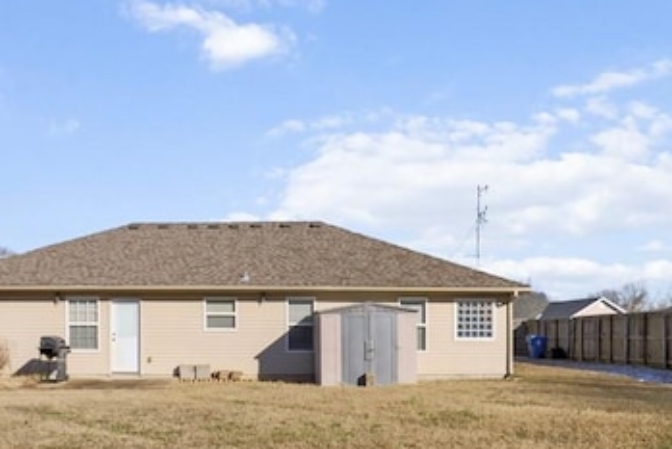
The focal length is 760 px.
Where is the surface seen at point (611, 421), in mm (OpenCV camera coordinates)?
(3963, 2866, 11550)

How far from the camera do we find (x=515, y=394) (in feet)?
51.9

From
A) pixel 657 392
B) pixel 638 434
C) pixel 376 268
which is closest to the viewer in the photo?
pixel 638 434

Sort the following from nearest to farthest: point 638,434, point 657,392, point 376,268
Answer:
point 638,434 → point 657,392 → point 376,268

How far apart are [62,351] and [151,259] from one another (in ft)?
12.0

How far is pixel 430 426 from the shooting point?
10.8 meters

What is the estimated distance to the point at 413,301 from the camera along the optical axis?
761 inches

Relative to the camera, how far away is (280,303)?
19.0 metres

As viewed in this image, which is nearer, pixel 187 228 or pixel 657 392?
pixel 657 392

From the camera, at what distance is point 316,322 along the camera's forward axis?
18.6 m

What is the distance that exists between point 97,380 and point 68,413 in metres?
6.10

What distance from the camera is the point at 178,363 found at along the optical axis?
1860 cm

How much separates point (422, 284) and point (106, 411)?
932cm

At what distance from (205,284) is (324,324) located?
3.17m

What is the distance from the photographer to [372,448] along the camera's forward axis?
9024 mm

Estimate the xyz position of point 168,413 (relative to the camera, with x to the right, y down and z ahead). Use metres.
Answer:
(-2.67, 3.01, 11.93)

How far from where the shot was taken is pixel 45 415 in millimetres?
11718

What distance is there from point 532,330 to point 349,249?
22.2 m

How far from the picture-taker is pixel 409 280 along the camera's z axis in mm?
19368

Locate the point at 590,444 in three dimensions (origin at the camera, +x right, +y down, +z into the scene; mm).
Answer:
(3007, 2632, 9465)

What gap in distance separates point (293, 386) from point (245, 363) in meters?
2.12

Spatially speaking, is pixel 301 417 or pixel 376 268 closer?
pixel 301 417
